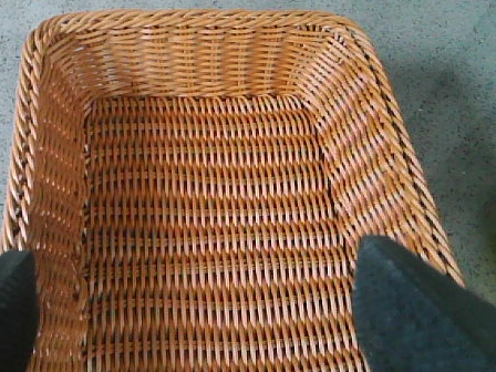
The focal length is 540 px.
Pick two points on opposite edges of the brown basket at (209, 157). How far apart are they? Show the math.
Actual size ≈ 24.2 cm
Edges: (4, 220), (436, 218)
Size in pixels = sqrt((436 - 4)^2 + (220 - 218)^2) = 432 px
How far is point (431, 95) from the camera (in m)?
0.464
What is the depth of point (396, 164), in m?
0.338
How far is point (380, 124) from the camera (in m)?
0.357
